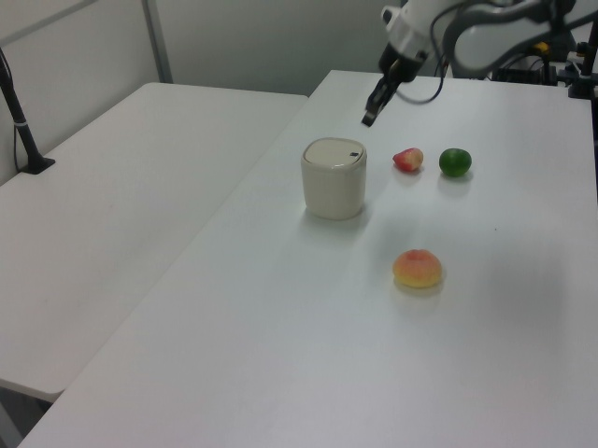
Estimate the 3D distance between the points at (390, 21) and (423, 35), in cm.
8.7
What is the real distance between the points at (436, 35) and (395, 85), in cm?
14.3
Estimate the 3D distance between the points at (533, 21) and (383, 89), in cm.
29.6
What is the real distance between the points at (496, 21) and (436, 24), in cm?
13.1
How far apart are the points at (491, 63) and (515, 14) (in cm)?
7.6
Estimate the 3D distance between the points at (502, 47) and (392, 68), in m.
0.219
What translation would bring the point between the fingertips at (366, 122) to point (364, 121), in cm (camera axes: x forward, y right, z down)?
-1.7, -0.6, 0.1
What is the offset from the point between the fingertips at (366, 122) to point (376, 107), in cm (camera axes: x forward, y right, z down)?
-9.1, 0.7, -1.2
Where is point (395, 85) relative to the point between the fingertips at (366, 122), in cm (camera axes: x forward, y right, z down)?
-6.8, 4.7, -5.9
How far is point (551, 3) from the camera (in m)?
0.800
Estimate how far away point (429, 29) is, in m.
0.947
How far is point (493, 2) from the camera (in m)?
0.885
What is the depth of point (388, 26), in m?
1.019
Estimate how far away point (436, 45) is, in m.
0.979
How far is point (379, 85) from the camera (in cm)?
104.3
